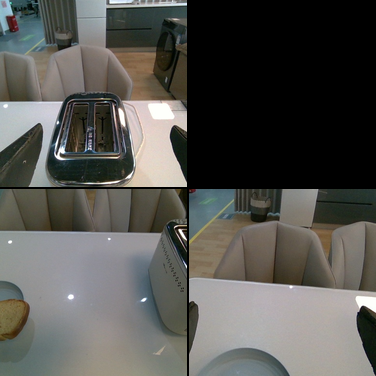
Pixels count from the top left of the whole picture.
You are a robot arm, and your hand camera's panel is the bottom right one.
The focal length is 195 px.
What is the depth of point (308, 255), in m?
0.790
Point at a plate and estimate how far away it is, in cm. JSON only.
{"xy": [232, 364], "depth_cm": 44.0}
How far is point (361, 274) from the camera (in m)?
0.836
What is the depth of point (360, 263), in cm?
82.4
